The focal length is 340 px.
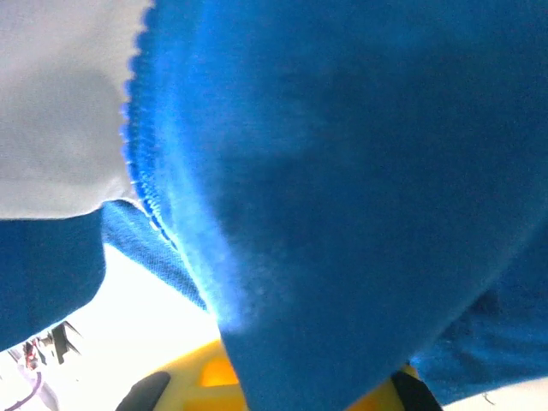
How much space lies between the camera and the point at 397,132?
7.5 centimetres

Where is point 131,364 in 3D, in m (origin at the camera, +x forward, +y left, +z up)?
(0.247, 0.105, -0.115)

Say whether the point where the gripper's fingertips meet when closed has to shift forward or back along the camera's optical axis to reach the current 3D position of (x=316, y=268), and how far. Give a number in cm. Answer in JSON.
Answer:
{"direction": "back", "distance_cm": 2.0}

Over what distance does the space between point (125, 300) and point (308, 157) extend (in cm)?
18.8

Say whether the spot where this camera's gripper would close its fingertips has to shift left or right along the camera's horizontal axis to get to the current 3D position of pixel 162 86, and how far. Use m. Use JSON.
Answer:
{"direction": "left", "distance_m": 0.035}

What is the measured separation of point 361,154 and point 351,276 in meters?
0.03

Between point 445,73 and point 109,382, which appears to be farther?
point 109,382

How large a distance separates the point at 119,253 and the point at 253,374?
0.537ft

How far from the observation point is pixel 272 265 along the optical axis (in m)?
0.08

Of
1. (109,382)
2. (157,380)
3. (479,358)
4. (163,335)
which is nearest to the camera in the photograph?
(157,380)

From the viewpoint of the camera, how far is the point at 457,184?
0.239ft

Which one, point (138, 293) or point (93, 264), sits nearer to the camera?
point (93, 264)

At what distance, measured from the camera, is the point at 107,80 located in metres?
0.10

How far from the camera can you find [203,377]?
6.8 cm

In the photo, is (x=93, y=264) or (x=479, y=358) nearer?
(x=479, y=358)

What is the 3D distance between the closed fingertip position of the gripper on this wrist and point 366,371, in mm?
35

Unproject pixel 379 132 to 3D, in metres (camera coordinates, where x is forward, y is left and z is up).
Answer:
(0.077, -0.024, 0.018)

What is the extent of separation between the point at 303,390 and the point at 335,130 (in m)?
0.06

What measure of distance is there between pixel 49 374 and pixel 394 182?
0.46m

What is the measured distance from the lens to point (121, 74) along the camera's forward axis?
10.4 cm

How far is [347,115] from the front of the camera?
79 mm

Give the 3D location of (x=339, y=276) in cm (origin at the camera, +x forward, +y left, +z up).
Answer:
(7.2, -1.4, -1.4)

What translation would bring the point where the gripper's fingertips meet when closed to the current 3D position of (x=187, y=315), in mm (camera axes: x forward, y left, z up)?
(87, 47, -22)

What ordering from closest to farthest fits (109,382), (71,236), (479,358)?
1. (479,358)
2. (71,236)
3. (109,382)

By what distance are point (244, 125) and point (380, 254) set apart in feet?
0.16

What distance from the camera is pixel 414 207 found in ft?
0.24

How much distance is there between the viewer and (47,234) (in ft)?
0.38
